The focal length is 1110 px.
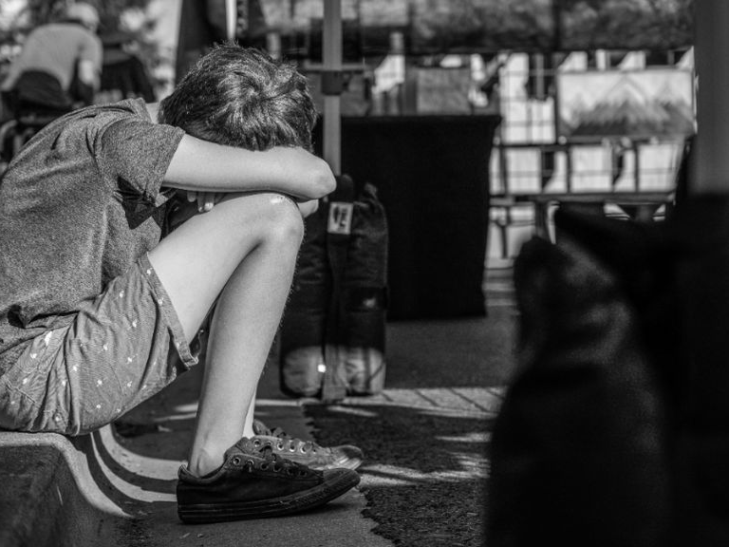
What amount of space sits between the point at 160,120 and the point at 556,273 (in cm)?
155

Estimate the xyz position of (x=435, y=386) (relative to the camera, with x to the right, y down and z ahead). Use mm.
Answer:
(270, 430, 4267)

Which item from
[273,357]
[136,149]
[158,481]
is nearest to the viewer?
[136,149]

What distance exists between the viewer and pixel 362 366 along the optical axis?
407cm

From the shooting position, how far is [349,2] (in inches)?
229

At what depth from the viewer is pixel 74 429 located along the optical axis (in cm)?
250

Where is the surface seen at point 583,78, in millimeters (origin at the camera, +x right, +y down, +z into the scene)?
(1668, -1487, 8522)

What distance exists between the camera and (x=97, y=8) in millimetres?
22302

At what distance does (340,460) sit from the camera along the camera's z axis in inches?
110

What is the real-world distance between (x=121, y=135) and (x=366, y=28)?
11.7 feet

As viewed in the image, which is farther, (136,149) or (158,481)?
(158,481)

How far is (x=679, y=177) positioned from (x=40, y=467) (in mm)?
1378

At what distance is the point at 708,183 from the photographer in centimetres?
127

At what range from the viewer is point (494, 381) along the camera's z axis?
432 centimetres

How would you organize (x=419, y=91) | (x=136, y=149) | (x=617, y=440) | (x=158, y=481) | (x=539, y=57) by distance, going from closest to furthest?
(x=617, y=440), (x=136, y=149), (x=158, y=481), (x=419, y=91), (x=539, y=57)

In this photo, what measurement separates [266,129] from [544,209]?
4.09 metres

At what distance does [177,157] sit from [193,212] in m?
0.32

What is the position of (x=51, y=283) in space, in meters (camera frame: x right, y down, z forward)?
(-0.70, 0.02, 2.49)

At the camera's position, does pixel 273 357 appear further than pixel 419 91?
No

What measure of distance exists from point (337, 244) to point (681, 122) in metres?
4.76

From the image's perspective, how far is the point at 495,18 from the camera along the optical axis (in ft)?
19.6

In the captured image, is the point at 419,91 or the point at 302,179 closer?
the point at 302,179

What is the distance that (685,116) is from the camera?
26.5ft
